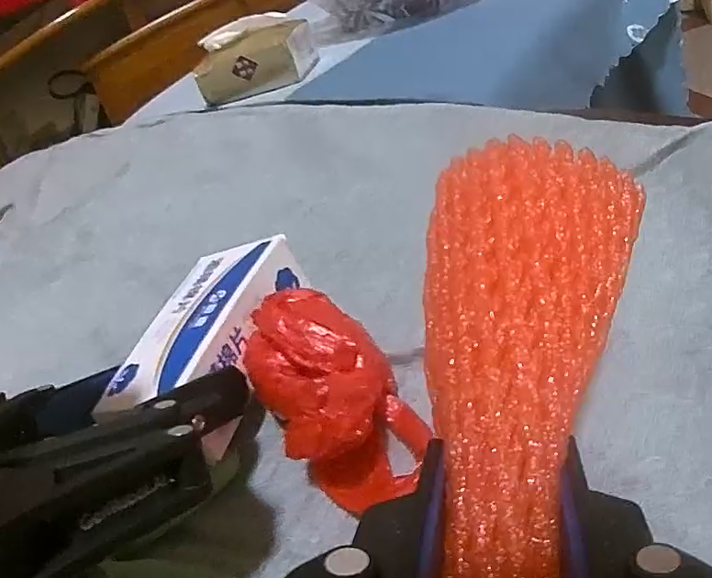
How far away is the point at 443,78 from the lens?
458 millimetres

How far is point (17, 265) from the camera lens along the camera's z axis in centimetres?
49.9

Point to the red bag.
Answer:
(317, 383)

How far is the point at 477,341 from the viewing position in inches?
4.68

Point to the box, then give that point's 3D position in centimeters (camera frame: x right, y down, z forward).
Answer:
[206,318], at (-6.0, 1.1, 22.0)

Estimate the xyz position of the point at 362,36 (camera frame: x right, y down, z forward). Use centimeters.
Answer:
(-0.5, -30.4, 63.9)

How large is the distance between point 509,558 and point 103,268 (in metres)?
0.386

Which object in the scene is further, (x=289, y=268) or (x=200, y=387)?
(x=289, y=268)

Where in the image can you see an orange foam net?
[528, 282]

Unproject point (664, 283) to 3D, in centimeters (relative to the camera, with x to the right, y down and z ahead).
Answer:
(12.1, -0.3, 20.0)

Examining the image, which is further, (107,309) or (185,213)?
(185,213)

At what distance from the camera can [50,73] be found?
1.388 metres

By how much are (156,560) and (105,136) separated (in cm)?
65.6

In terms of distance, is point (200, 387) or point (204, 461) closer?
point (204, 461)

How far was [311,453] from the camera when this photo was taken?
0.579 feet

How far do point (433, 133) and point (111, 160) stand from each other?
41.2cm

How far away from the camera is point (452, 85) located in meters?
0.439

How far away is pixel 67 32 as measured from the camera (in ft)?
4.416

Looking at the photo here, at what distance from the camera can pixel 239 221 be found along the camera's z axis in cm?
36.7

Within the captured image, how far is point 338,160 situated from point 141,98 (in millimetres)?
1036
